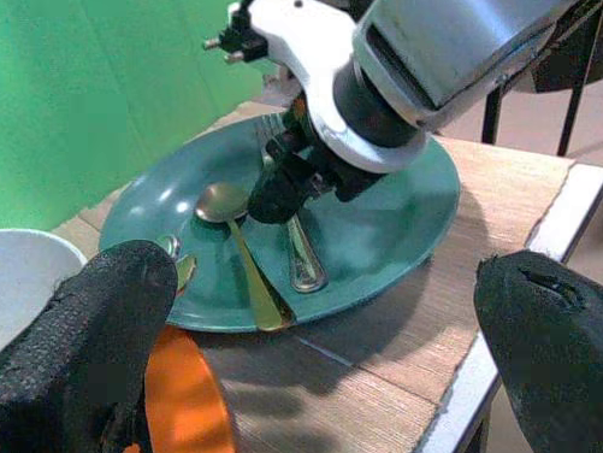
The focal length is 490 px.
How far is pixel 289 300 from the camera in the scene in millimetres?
265

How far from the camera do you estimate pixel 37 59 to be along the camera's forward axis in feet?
1.123

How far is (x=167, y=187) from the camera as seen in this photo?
1.176 feet

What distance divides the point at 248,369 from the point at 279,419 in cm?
3.3

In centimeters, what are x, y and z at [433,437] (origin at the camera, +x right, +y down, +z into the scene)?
(5.6, 9.0, 20.9)

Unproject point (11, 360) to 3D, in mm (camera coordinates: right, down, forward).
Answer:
(-37, 17, 60)

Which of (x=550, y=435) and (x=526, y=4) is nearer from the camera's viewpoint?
(x=550, y=435)

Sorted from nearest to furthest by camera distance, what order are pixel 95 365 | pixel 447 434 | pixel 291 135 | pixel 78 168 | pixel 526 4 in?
pixel 95 365 → pixel 526 4 → pixel 447 434 → pixel 291 135 → pixel 78 168

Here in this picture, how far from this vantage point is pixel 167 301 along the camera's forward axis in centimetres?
9.6

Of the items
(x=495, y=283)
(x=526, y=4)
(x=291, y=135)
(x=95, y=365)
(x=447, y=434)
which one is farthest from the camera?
(x=291, y=135)

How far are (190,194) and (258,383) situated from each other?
168 millimetres

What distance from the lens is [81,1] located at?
35.4 cm

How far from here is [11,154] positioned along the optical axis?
0.345 m

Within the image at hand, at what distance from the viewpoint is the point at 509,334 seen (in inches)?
3.53

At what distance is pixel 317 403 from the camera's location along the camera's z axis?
0.752 ft

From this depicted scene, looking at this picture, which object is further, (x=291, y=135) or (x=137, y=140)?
(x=137, y=140)

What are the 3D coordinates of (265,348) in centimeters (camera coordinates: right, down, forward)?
(-1.9, 6.4, 25.6)

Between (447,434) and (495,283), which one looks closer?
(495,283)

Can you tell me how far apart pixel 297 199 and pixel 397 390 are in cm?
10.7

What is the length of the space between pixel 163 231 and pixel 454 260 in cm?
18.9

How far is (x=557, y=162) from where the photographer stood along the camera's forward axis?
33.2 centimetres

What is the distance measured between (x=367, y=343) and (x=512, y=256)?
162mm
